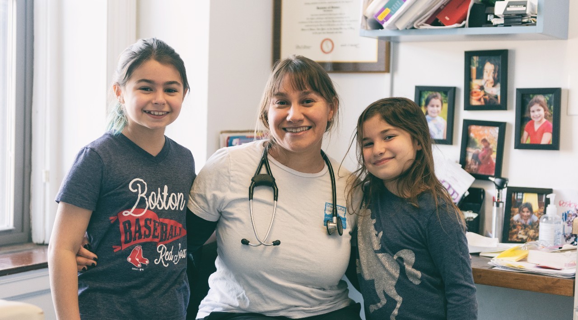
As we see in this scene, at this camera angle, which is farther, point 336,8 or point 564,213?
point 336,8

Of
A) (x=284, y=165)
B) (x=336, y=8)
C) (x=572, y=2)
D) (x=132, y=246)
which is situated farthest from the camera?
(x=336, y=8)

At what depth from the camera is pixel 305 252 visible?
4.75 ft

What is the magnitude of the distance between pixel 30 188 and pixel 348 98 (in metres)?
1.34

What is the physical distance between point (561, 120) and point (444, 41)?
530 mm

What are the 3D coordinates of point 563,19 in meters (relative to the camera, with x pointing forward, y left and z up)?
(1.95, -0.96, 0.49)

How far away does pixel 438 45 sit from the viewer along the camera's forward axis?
7.27 ft

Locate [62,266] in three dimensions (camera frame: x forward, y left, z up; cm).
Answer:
(121, 49, -23)

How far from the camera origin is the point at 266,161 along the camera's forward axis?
1.52 meters

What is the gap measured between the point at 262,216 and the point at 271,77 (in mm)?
378

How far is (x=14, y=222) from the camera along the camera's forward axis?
2.13 meters

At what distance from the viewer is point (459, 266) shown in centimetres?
134

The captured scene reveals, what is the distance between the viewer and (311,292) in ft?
4.83

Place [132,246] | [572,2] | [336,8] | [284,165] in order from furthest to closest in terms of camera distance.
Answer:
1. [336,8]
2. [572,2]
3. [284,165]
4. [132,246]

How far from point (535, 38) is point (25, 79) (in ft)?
6.24

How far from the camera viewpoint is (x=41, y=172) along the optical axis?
214 centimetres

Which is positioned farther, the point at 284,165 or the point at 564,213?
the point at 564,213

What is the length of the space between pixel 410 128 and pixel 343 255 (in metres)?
0.38

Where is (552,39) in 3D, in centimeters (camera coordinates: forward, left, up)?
(200, -94, 43)

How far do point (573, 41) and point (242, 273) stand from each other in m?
1.44

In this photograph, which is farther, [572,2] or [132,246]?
[572,2]

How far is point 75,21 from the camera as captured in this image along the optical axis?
2.14m

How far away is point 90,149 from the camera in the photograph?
4.18 feet
